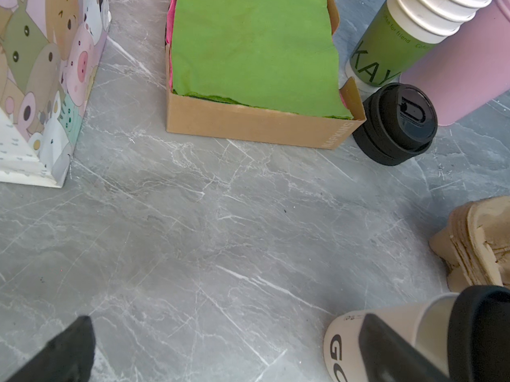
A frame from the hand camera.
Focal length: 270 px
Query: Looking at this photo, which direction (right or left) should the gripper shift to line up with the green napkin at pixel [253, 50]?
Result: right
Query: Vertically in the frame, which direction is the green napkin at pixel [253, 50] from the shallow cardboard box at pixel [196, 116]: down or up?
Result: up
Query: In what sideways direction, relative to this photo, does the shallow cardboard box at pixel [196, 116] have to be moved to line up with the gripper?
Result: right
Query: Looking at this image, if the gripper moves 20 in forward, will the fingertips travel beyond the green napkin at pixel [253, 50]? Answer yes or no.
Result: yes
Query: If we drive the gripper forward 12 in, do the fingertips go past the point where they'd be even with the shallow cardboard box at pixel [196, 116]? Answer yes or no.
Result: yes
